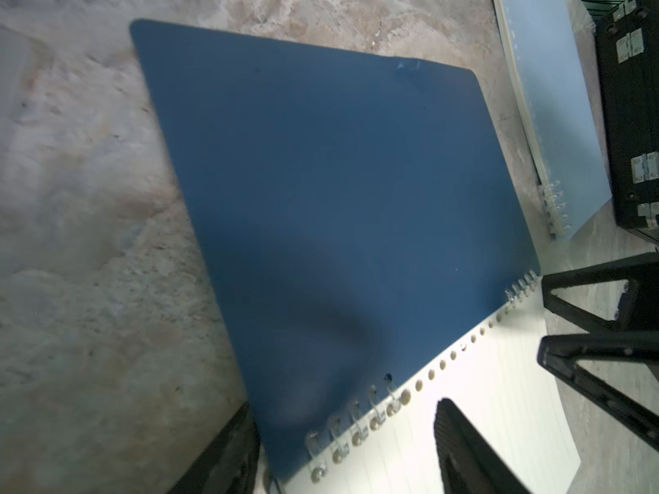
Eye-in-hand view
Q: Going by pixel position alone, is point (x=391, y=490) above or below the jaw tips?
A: Point (x=391, y=490) appears below the jaw tips in the image.
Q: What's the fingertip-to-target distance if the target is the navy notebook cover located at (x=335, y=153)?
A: About 9.7 centimeters from the navy notebook cover located at (x=335, y=153).
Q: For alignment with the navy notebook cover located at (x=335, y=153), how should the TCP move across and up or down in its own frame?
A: The in-plane displacement from the gripper axis to the navy notebook cover located at (x=335, y=153) amounts to 0.6 centimeters left and 6.8 centimeters up.
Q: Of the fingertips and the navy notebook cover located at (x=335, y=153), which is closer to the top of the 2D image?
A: The navy notebook cover located at (x=335, y=153) is nearer the top of the 2D image than the fingertips.
